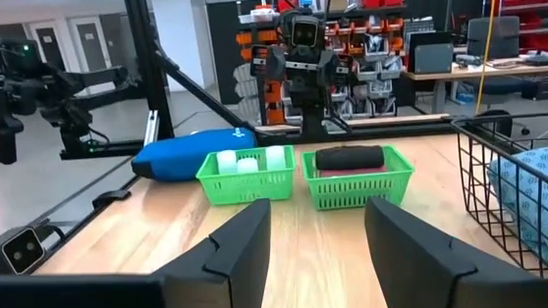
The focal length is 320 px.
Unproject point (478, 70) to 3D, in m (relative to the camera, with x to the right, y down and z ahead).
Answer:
(1.339, -0.549, 1.999)

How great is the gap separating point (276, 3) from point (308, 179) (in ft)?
8.207

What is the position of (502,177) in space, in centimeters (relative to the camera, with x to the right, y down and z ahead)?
(27.0, 2.7, 36.0)

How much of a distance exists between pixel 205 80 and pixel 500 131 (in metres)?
4.404

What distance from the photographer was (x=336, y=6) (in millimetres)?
2025

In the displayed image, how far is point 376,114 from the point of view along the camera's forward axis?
228.5 centimetres

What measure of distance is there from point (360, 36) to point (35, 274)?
2146 millimetres

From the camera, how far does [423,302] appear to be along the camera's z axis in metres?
0.068

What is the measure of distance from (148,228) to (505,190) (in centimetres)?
47.2

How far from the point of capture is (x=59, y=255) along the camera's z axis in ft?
1.391

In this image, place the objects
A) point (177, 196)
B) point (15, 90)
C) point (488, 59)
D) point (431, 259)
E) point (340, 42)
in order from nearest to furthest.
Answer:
point (431, 259) → point (177, 196) → point (15, 90) → point (340, 42) → point (488, 59)

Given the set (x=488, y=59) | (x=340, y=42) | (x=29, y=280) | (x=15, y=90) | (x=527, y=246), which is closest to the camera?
(x=29, y=280)

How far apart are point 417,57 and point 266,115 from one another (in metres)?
1.266

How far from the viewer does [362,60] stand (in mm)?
2163

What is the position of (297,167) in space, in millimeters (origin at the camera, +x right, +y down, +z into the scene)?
(46, 26, 621)

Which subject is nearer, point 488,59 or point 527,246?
point 527,246

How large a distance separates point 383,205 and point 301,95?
63.2 centimetres

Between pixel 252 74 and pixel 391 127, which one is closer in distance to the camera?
pixel 252 74

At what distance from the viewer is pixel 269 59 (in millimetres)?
558

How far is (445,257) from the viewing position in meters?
0.062

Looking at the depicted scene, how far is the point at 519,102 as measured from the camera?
136.18 inches

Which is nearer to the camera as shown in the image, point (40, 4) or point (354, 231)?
point (354, 231)

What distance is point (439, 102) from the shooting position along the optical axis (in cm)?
246.0
